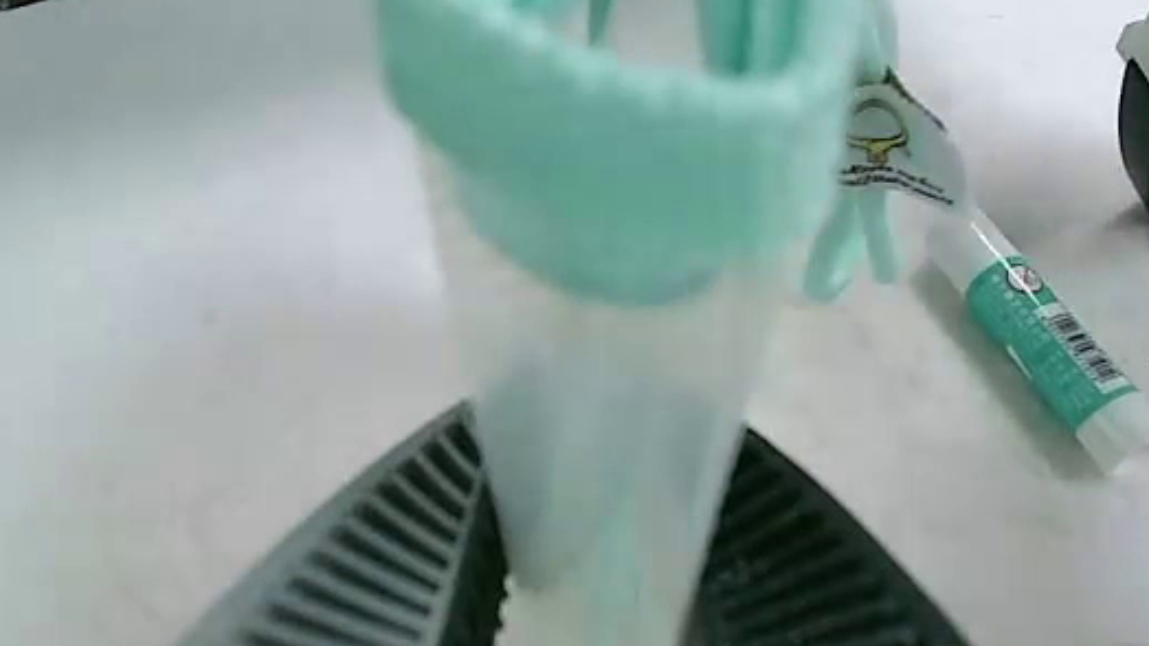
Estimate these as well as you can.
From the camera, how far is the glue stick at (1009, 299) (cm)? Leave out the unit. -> 27.5
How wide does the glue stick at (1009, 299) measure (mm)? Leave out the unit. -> 20
